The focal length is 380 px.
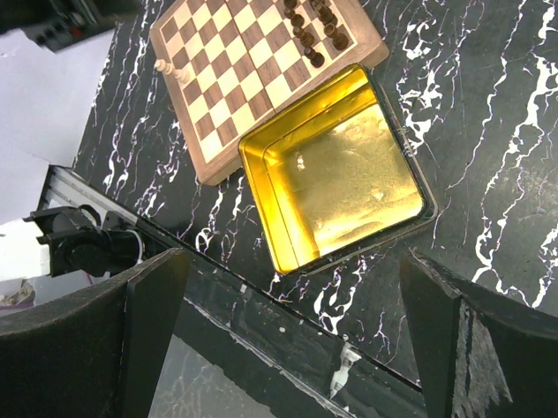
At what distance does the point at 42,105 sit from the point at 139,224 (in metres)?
0.32

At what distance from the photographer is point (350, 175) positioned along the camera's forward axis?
42.3cm

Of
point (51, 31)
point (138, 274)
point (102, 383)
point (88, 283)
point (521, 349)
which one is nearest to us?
point (521, 349)

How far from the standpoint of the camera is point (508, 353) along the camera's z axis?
65mm

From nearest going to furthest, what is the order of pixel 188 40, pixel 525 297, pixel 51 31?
pixel 525 297, pixel 51 31, pixel 188 40

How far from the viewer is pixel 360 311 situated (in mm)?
401

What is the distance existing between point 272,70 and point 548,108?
0.984 ft

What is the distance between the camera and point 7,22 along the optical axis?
1.162 ft

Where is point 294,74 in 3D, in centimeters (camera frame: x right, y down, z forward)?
(1.9, -15.8, 45.0)

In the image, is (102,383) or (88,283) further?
(88,283)

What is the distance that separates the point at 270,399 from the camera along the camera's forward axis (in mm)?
454

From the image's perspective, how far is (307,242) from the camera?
0.44m

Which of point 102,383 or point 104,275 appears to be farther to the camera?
point 104,275

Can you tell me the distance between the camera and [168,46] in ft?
1.94

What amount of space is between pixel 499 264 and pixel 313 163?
225 mm

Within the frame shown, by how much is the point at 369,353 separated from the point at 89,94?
2.224 ft

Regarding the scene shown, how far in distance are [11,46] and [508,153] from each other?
77.1 centimetres

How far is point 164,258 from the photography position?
5.16 inches

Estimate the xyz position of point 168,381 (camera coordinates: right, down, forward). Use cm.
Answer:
(-15.7, 24.6, 55.5)

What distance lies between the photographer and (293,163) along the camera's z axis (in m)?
0.47

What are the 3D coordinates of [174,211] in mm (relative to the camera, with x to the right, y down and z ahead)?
(-154, 3, 582)

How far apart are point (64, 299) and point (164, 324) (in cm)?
4.0

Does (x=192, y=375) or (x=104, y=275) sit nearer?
(x=192, y=375)
